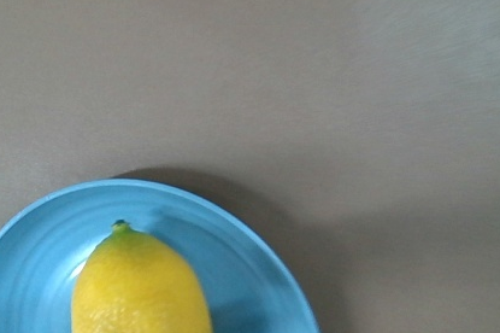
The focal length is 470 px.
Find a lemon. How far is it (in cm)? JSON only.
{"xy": [142, 323], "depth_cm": 18.8}
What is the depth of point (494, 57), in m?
0.207
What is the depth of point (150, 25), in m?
0.237
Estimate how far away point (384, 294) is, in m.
0.231
